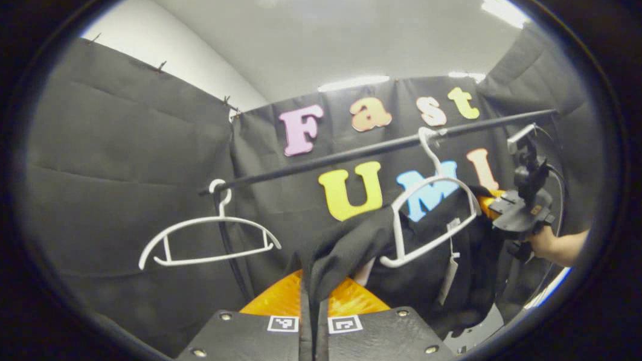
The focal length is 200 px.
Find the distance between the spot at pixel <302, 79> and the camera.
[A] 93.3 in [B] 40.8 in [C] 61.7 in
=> A
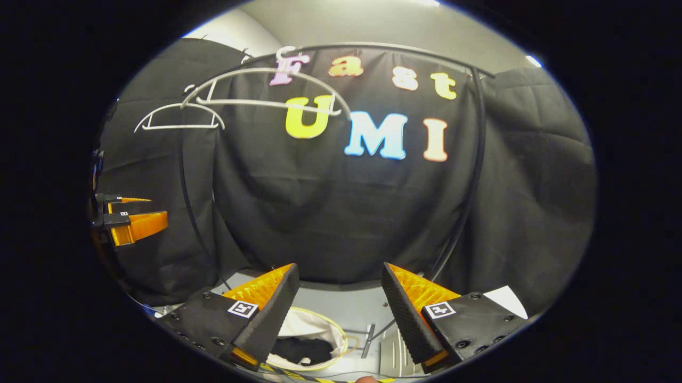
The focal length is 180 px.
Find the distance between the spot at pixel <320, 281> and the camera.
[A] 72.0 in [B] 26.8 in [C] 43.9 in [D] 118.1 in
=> C
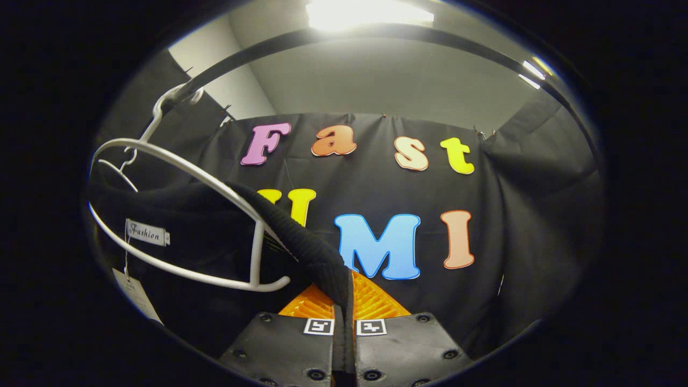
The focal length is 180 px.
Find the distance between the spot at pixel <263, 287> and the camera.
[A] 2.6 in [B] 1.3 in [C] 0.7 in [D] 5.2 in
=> D
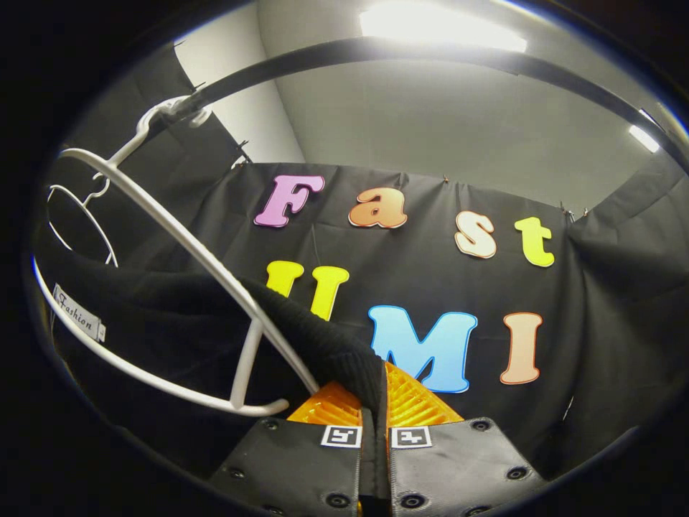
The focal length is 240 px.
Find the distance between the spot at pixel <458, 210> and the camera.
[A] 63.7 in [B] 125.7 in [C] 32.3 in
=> C
